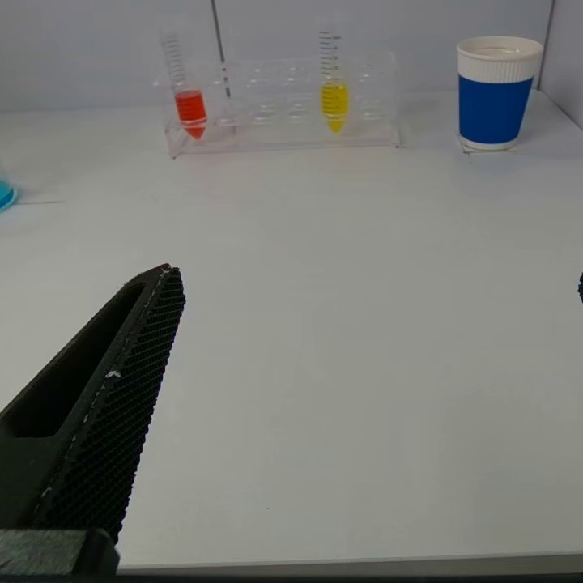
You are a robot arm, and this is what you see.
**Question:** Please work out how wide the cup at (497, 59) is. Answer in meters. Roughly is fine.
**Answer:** Probably around 0.06 meters.

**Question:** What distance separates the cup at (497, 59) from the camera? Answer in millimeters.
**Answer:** The camera is 459 millimeters from the cup at (497, 59).

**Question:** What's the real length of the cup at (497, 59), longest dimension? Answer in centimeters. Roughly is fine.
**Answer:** 11 centimeters, roughly.

